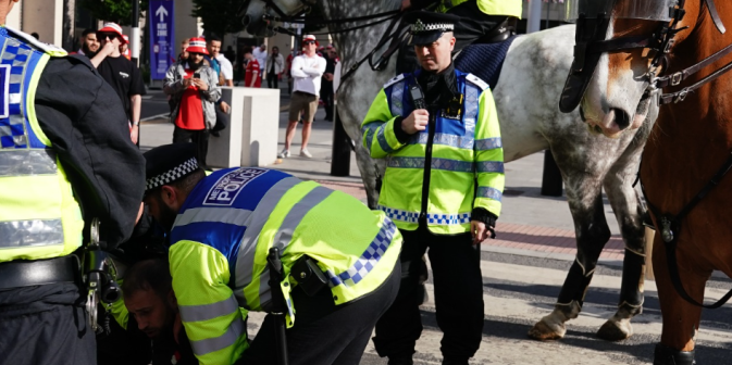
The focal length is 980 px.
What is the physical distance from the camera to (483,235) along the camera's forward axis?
5211mm

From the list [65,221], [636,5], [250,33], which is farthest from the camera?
[250,33]

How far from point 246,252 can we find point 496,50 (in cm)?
378

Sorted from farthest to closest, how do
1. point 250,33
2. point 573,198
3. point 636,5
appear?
point 250,33, point 573,198, point 636,5

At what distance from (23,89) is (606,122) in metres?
1.74

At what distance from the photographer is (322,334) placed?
3.42 meters

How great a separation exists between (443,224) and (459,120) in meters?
0.56

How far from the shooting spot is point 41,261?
8.15 feet

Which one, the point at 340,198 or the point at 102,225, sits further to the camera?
the point at 340,198

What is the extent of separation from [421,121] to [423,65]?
1.09 ft

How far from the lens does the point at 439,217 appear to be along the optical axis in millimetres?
5172

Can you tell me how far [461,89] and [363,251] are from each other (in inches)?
78.2

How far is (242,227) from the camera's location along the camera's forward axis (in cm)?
337

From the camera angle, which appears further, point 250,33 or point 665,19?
point 250,33

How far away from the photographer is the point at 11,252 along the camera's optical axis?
2413 mm

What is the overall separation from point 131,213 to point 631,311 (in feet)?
15.0

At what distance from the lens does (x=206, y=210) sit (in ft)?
11.4

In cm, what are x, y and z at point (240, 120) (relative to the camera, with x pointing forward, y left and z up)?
(1548, 194, 98)

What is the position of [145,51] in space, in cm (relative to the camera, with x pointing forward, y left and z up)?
(4412, 973, 580)

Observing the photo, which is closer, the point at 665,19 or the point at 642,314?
the point at 665,19

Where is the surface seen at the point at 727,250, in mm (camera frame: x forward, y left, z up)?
(3602, -1345, -253)

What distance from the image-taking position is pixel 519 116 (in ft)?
21.9

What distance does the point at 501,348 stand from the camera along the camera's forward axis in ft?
20.5
